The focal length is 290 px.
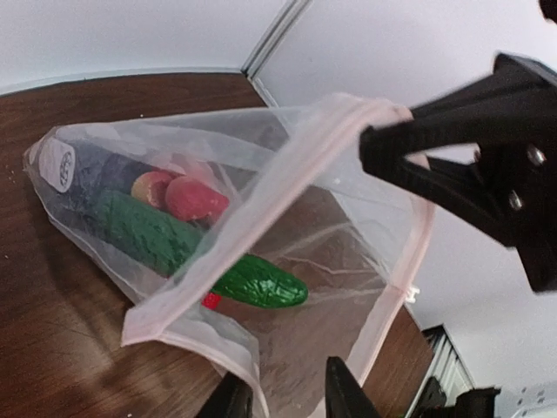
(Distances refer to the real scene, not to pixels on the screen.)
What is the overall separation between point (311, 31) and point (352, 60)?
4.36 inches

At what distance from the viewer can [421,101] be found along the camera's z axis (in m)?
0.436

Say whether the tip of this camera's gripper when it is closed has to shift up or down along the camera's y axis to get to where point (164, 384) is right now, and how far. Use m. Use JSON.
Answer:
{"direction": "down", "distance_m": 0.107}

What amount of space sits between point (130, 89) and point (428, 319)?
0.704 meters

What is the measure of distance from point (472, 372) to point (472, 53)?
0.656m

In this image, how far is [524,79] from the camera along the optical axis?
0.250 ft

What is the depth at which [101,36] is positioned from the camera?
1.041 feet

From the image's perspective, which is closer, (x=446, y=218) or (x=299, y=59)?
(x=446, y=218)

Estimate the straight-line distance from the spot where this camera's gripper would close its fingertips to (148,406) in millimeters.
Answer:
215

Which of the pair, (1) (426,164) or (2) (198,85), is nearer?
(1) (426,164)

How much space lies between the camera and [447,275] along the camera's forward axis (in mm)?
493

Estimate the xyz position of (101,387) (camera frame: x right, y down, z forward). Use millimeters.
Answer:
(-166, 153, 197)

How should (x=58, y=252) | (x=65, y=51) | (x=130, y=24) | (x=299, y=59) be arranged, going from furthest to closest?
(x=299, y=59), (x=130, y=24), (x=65, y=51), (x=58, y=252)

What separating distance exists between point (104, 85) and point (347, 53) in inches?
16.64

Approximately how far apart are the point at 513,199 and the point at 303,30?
22.27 inches

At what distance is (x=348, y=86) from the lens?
503 mm

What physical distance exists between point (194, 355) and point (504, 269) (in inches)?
20.11

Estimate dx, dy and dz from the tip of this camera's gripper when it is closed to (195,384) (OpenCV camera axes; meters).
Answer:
(-0.091, 0.113, 0.157)

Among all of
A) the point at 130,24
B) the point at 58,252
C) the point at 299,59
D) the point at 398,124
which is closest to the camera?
the point at 398,124

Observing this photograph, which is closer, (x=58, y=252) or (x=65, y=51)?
(x=58, y=252)

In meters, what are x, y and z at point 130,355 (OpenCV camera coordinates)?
(-0.146, 0.130, 0.230)

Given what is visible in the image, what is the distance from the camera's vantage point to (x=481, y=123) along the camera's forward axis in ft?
0.245

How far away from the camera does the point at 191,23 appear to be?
40.7 centimetres

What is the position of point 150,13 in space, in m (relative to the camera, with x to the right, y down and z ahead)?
(-0.208, -0.312, 0.340)

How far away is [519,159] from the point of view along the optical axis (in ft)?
0.265

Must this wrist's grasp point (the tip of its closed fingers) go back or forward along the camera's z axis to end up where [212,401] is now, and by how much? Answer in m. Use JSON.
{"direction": "back", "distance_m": 0.029}

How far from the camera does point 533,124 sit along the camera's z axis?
0.215 ft
